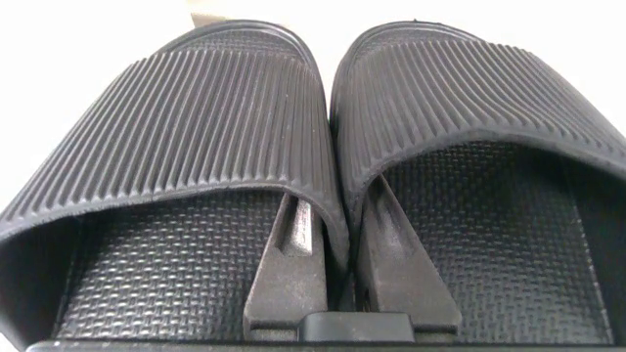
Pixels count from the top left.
Depth order question: does the spot at <34, 26> come after the spot at <469, 184> going away from the camera? (yes/no)
Yes.
What is the distance between the camera and the spot at <444, 192> (cm)?
About 11.6 cm.
How much further from the camera does the spot at <44, 41> appear to be than the spot at <423, 179> (cm)?
About 20.1 cm.
Range to the spot at <236, 40> (cm)?
About 13.9 cm.
